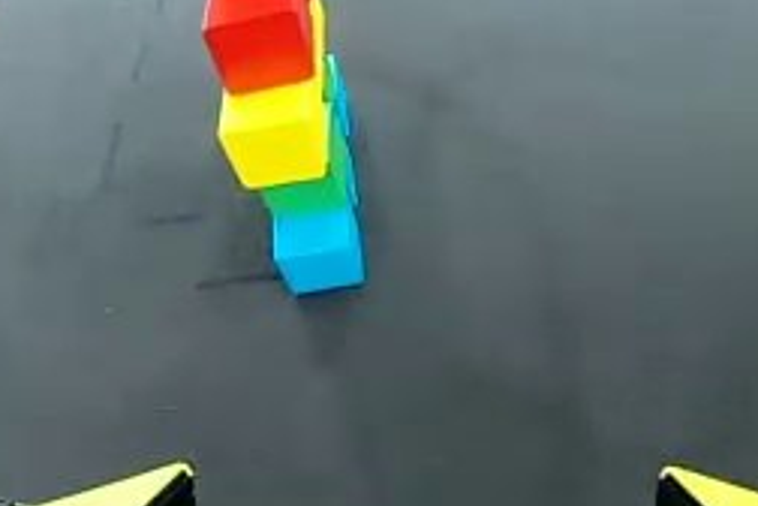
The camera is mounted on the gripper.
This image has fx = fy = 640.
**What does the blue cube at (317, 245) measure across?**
3.4 centimeters

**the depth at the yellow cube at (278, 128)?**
19.6 centimeters

